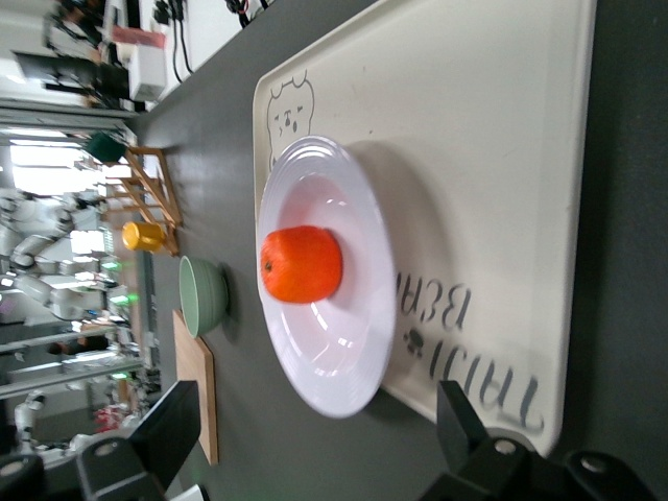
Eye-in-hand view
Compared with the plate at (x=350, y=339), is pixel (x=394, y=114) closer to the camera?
yes
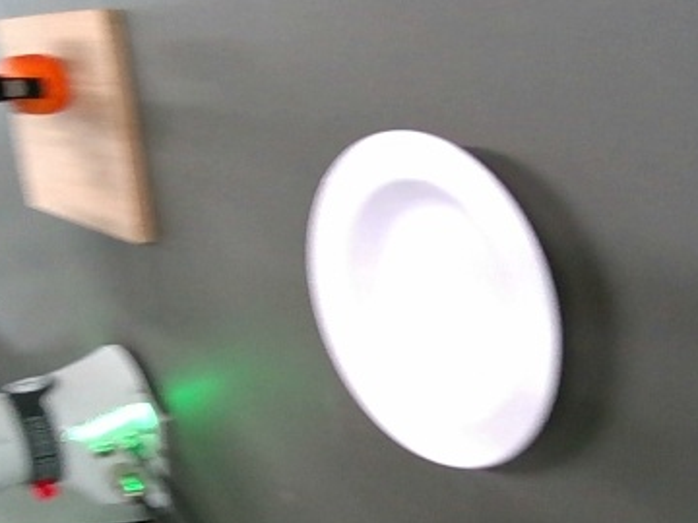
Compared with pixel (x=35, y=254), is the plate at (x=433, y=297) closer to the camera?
yes
